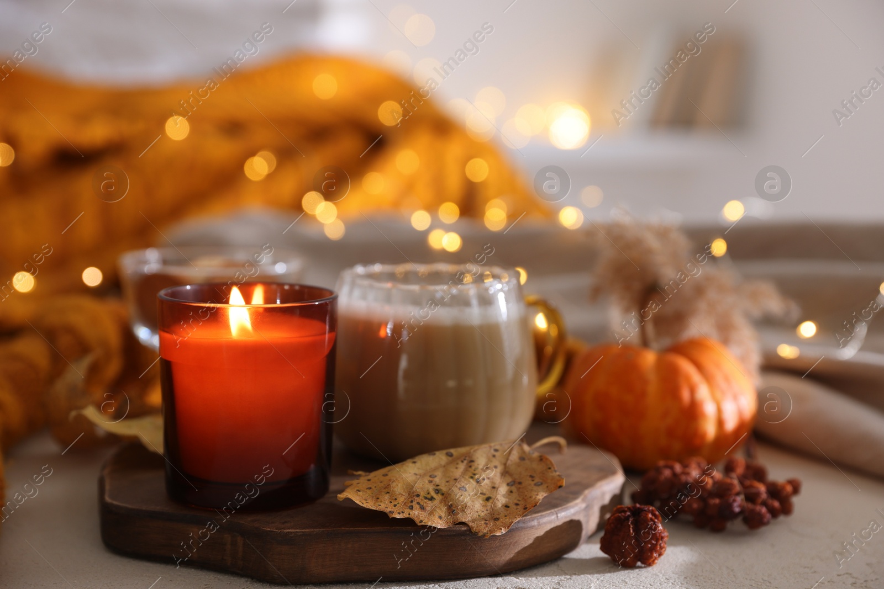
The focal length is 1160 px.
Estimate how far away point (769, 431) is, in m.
0.649
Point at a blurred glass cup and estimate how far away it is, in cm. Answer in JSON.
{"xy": [192, 272], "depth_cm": 62.7}
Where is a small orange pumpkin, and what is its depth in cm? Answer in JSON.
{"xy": [659, 402], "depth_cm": 59.5}
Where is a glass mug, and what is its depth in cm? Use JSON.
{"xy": [436, 359], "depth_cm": 54.0}
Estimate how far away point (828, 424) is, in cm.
61.9
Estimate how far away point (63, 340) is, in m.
0.658
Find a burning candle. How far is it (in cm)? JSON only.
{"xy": [247, 392], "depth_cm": 48.6}
